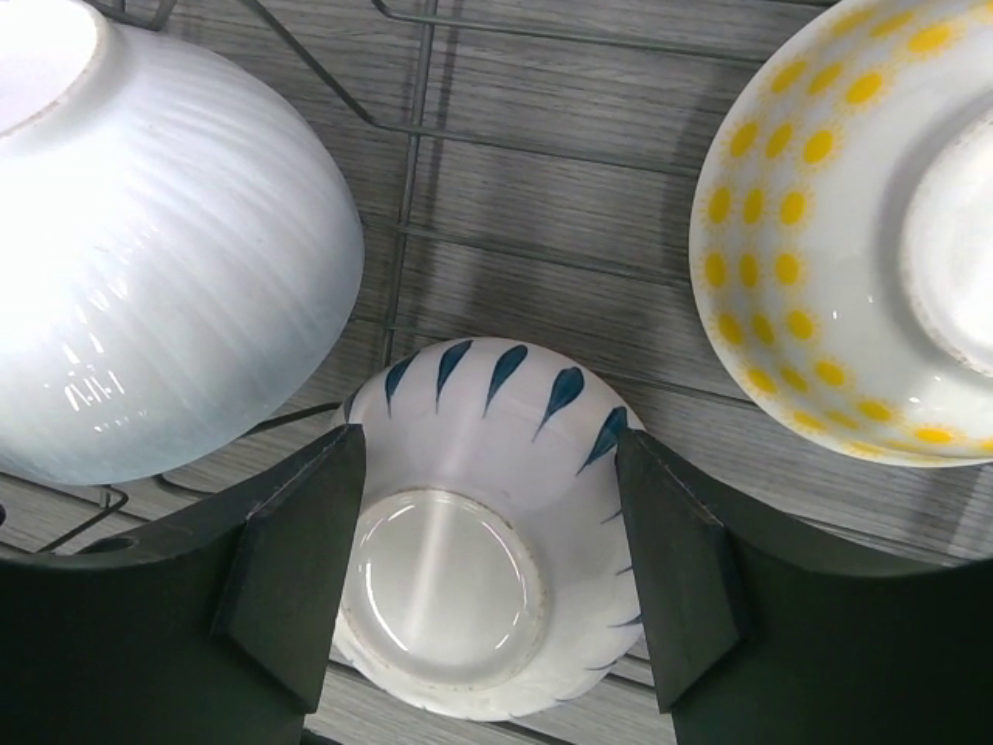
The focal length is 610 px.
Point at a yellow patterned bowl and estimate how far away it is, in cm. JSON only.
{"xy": [843, 221], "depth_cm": 11.8}
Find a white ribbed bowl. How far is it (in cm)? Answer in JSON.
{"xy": [180, 228], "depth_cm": 11.8}
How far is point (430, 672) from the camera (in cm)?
14.0
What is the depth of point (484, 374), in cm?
14.2
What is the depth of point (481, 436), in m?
0.136
